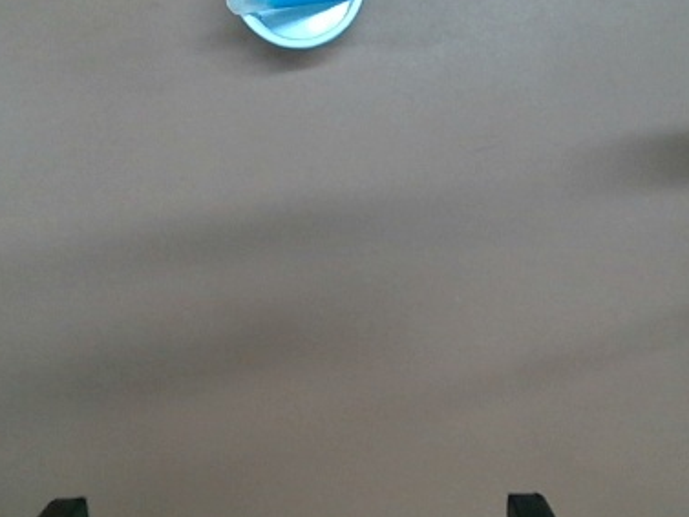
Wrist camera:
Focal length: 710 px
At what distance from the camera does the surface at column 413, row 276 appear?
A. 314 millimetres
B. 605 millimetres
B
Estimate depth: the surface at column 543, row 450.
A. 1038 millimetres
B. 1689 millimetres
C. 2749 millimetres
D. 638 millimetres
D
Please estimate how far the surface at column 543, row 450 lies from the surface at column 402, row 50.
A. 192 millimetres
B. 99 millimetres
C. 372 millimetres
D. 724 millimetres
C
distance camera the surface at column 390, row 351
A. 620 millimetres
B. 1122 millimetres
A
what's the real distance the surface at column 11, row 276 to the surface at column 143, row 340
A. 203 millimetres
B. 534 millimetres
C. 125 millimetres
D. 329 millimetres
C
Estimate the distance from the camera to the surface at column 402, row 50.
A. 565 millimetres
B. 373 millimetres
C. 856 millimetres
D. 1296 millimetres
A
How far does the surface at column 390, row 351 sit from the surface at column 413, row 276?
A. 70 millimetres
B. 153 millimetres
A
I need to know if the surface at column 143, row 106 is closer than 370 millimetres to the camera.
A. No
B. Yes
A
